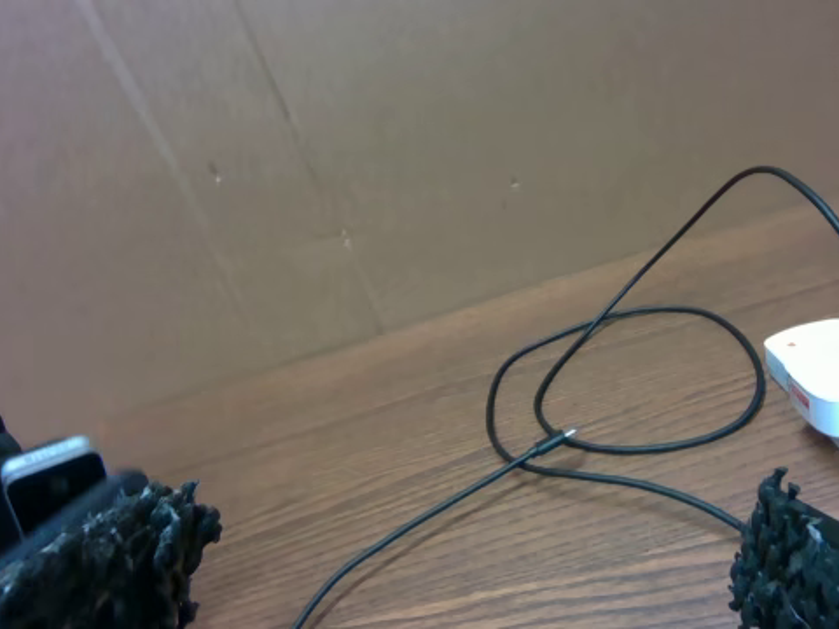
**Question:** Someone who gets it right says the phone is on which side of the gripper in the camera view, right or left?
(a) left
(b) right
**Answer:** a

**Question:** Which way should the gripper move sideways to bump into the phone, left or right, from the camera's view?
(a) right
(b) left
**Answer:** b

